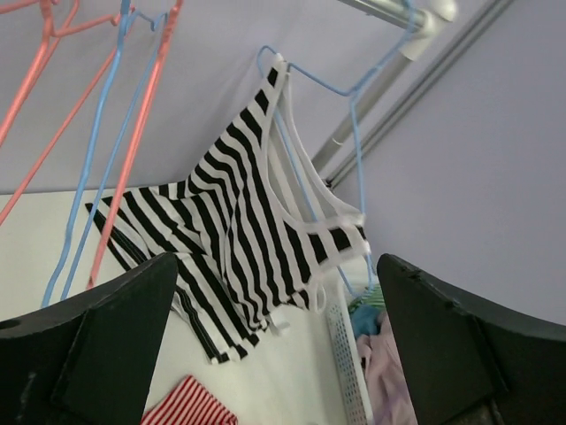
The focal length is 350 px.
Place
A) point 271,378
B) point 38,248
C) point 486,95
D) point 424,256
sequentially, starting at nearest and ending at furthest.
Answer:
point 38,248 → point 271,378 → point 486,95 → point 424,256

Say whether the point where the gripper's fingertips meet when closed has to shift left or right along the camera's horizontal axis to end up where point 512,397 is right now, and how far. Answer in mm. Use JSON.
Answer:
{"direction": "right", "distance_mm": 45}

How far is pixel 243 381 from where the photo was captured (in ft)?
1.91

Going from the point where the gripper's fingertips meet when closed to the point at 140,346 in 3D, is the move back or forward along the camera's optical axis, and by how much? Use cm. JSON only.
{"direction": "back", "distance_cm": 3.9}

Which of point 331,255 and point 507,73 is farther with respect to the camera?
point 507,73

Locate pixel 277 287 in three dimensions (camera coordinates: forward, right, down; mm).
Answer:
(493, -10, 102)

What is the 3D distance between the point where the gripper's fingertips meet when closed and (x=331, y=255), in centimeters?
26.6

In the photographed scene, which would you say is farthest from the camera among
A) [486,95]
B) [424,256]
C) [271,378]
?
[424,256]

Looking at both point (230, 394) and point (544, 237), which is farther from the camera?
point (544, 237)

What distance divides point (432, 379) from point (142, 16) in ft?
1.59

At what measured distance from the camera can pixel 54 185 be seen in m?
0.60

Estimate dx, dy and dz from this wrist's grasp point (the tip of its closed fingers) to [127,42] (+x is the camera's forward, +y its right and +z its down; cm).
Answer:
(28.9, -19.9, -24.1)

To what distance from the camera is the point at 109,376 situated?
9.1 cm

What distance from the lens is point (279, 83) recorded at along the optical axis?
0.49 metres

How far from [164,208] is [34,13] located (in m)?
0.39

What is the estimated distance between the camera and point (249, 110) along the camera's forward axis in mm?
540

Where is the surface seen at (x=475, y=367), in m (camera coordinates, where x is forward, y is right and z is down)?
(0.076, 0.042, 0.034)

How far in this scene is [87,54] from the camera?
43.0 cm

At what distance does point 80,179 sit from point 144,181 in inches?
4.70

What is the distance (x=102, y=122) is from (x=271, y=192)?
0.935 feet

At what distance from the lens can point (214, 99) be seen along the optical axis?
1.929 feet

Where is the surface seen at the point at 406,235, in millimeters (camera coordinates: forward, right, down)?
(904, 321, 51)

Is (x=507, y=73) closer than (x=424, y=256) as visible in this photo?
Yes

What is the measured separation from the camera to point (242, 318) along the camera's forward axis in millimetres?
643

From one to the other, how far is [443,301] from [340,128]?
1.333 feet

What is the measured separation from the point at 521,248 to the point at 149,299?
796 millimetres

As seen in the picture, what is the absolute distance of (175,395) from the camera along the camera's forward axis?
516 millimetres
